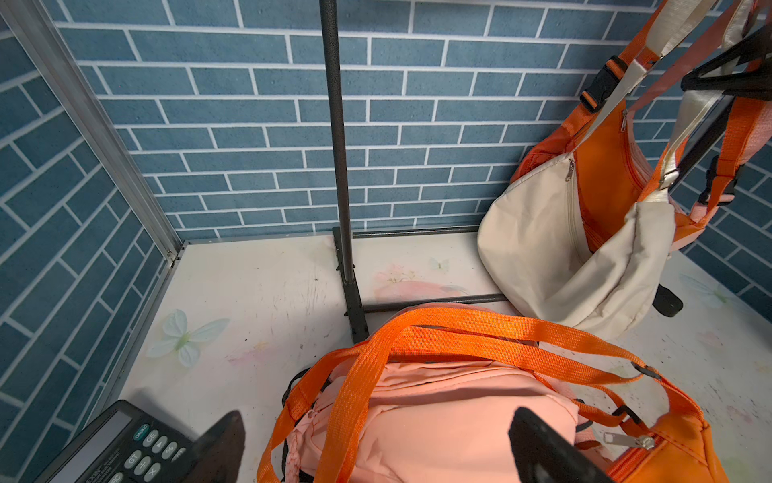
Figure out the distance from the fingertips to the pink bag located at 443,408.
17.8 centimeters, roughly.
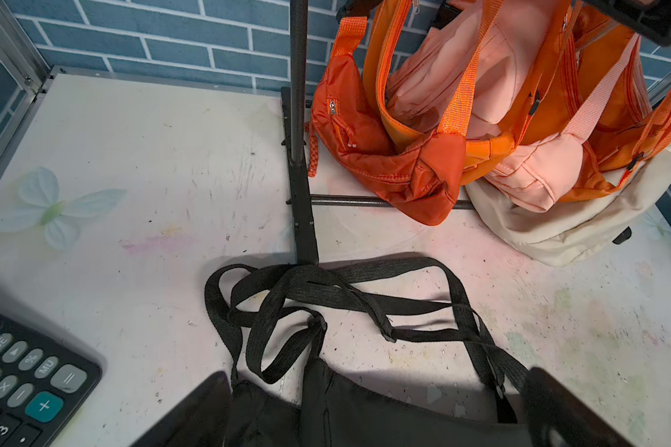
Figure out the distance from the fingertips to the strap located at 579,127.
33.5 centimeters, roughly.
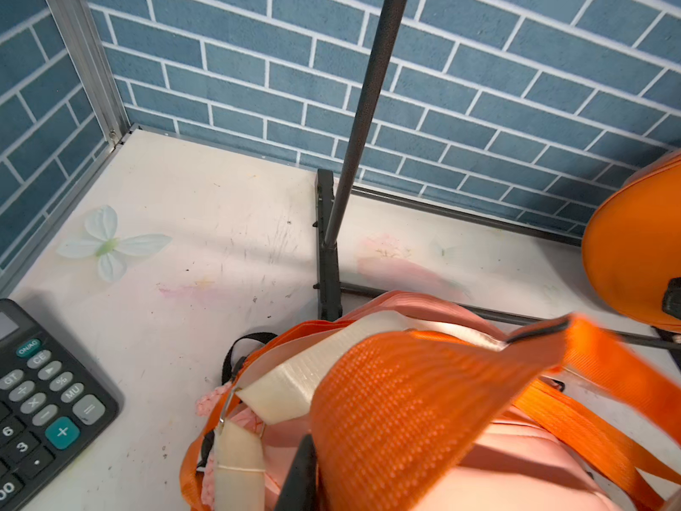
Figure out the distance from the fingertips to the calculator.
29.4 centimeters, roughly.
